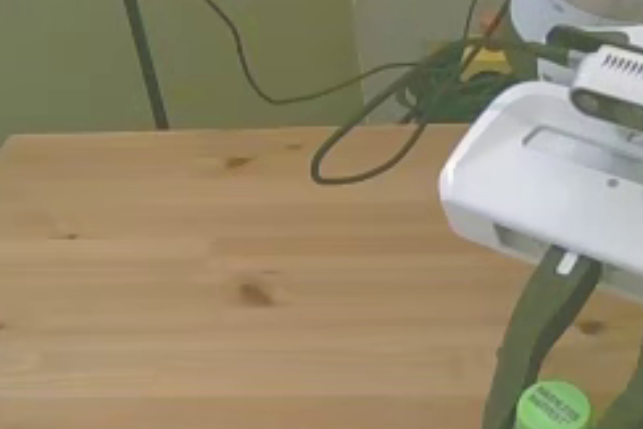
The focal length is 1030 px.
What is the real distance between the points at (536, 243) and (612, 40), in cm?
10.2
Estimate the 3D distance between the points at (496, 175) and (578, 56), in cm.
6.9
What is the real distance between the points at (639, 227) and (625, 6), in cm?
13.0
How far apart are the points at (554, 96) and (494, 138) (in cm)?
3.4
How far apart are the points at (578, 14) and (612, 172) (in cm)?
10.6
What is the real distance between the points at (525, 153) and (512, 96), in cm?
3.1
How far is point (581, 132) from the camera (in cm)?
47.9
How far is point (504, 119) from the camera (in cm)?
48.7
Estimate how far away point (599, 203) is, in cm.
45.1
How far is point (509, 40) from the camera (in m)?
0.599
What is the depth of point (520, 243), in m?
0.483
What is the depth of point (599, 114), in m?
0.472
